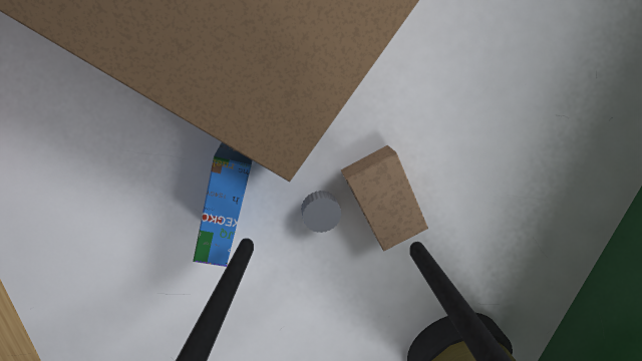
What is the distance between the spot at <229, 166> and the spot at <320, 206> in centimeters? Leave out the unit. 7
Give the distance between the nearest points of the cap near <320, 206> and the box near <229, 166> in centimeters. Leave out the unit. 4
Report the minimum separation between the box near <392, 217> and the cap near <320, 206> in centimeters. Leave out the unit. 1
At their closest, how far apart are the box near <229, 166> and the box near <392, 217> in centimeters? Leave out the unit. 6
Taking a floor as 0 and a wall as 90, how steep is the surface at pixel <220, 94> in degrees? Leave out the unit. 0
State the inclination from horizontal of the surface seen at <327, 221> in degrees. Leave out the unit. 0
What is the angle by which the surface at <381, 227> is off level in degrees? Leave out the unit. 0
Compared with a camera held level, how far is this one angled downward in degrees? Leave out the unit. 66
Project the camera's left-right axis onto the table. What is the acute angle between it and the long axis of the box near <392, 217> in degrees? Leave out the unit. 63
